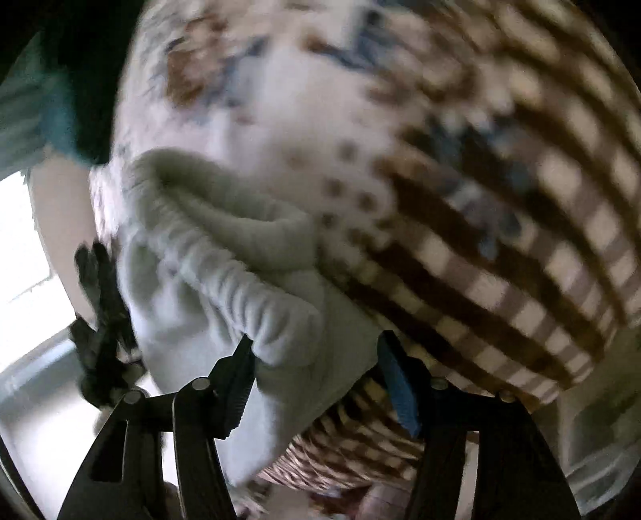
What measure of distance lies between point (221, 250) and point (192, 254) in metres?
0.015

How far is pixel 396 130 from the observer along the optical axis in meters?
0.109

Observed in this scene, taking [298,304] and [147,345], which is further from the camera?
[147,345]

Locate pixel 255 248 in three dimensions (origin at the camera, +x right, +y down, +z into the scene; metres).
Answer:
(-0.033, -0.012, 0.123)

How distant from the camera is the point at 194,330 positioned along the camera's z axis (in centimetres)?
14.7

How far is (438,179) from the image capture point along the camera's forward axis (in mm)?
107

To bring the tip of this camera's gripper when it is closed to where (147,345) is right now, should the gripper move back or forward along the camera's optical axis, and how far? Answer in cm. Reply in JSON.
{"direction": "forward", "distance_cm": 3.5}

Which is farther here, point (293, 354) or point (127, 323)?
point (127, 323)

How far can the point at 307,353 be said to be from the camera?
112 mm

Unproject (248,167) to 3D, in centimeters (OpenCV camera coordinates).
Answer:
(-5.8, -8.6, 18.1)

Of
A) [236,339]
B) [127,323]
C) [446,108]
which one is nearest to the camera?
[446,108]

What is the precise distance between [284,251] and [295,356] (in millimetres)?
56

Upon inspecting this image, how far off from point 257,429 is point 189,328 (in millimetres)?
80

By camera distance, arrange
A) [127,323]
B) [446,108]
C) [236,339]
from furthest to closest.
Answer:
[127,323] → [236,339] → [446,108]

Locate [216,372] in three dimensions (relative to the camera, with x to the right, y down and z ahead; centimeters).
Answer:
(-4.0, 4.0, 8.3)

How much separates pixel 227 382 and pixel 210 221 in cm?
8.7

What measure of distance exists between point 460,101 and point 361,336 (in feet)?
0.478

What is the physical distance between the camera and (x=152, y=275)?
0.141 metres

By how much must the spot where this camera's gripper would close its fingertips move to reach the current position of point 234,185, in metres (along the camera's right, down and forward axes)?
(-0.055, -0.091, 0.013)

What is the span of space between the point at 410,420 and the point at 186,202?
15.6 centimetres

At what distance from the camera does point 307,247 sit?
0.456 feet

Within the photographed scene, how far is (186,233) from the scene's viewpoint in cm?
10.9

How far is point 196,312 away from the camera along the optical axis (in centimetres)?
13.9

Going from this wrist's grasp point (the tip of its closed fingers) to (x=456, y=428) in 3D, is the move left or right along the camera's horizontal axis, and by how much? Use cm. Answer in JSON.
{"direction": "right", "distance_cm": 4.0}

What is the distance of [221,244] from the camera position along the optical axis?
0.123 m

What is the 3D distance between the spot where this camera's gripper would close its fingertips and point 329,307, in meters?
0.022

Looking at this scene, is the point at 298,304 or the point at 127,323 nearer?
the point at 298,304
